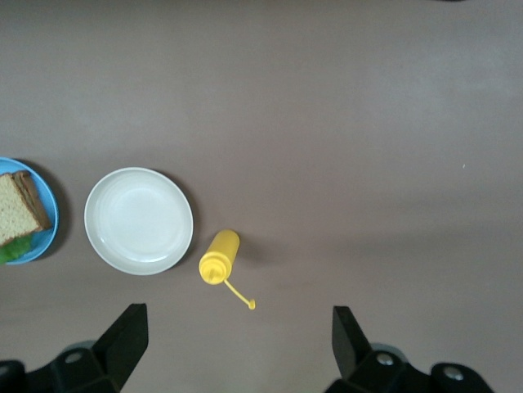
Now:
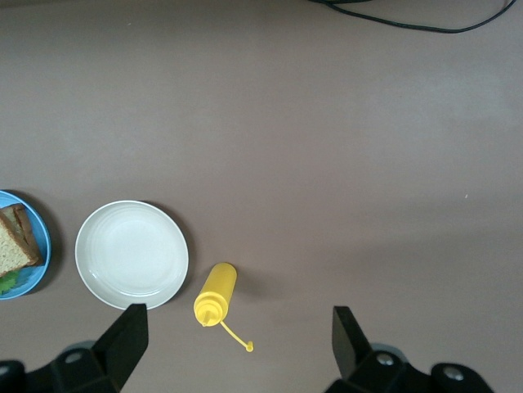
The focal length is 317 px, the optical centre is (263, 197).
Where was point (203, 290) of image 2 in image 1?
[208, 251]
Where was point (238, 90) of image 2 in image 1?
[241, 59]
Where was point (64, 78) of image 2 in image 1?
[70, 46]
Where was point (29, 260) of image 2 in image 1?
[37, 226]
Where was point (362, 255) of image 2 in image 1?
[361, 222]
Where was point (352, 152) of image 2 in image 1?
[353, 122]
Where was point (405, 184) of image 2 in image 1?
[404, 153]
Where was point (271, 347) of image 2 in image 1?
[272, 311]
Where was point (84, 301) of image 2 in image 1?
[93, 266]
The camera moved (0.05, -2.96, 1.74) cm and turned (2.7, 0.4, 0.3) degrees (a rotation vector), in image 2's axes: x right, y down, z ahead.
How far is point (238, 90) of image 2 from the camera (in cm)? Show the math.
In image 1: (241, 59)
Lens distortion: small
Without the rotation = (241, 59) rotated by (-2.7, -0.4, -0.3) degrees = (239, 76)
Shift in y = 76 - 90 = -14 px
Pixels from centre = 76 - 197 = -121 px
Depth = (focal length × move down - pixels from centre × move ahead) / shift = (317 × (-2.96) - (-121) × 1.74) / (-14) = (-938.32 - (-210.54)) / (-14) = -727.78 / (-14) = 52.0 cm
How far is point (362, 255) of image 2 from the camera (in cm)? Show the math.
In image 1: (361, 222)
Lens distortion: small
Without the rotation = (361, 222) rotated by (-2.7, -0.4, -0.3) degrees = (359, 237)
Shift in y = 237 - 255 = -18 px
Pixels from centre = 237 - 197 = 40 px
Depth = (focal length × move down - pixels from centre × move ahead) / shift = (317 × (-2.96) - 40 × 1.74) / (-18) = (-938.32 - 69.6) / (-18) = -1007.92 / (-18) = 56.0 cm
